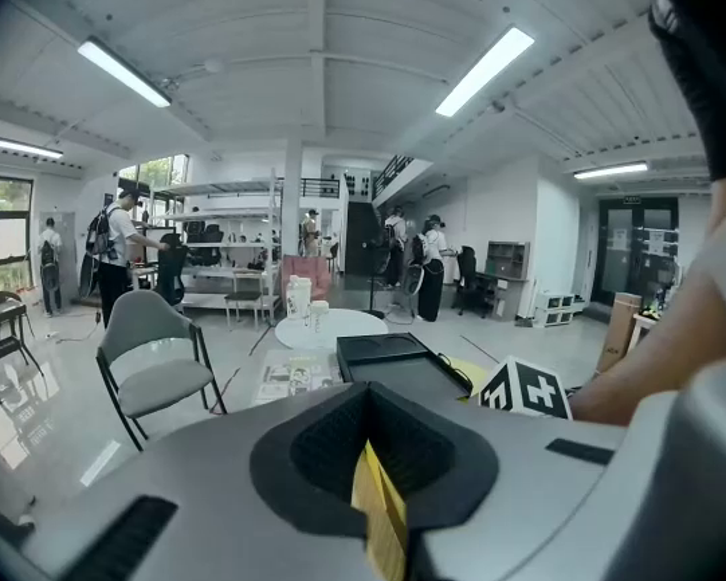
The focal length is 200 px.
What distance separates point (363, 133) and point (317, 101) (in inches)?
43.18

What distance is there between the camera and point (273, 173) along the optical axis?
7.205ft

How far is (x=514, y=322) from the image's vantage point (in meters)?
2.869

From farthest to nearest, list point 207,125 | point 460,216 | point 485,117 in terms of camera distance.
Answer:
point 460,216, point 207,125, point 485,117

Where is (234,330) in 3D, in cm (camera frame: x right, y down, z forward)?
(-154.1, 49.4, 219.3)

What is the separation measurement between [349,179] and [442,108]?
515.8 centimetres

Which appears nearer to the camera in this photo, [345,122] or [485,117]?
[485,117]

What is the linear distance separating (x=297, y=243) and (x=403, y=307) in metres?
2.036

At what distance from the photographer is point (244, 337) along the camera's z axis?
81.71 inches

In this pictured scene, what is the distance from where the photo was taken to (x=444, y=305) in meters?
3.731

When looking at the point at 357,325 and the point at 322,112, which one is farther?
the point at 322,112

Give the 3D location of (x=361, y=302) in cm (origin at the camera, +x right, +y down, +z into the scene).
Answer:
(-2.2, 20.2, 335.9)

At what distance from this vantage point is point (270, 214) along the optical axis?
90.05 inches

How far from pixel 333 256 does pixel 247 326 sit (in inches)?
115.41

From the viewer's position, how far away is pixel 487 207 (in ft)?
11.353

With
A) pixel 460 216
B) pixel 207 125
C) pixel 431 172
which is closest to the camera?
pixel 207 125

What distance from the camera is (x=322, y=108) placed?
6.117 feet

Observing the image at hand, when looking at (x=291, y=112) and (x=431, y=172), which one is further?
(x=431, y=172)

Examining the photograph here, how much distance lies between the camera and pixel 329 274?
284.3 cm

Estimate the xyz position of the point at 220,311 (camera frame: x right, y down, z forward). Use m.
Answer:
(-2.118, 0.336, 2.679)

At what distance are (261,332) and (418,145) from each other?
3606mm

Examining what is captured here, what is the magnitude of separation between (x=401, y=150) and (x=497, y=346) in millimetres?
3156

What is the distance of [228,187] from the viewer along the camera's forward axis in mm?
2394
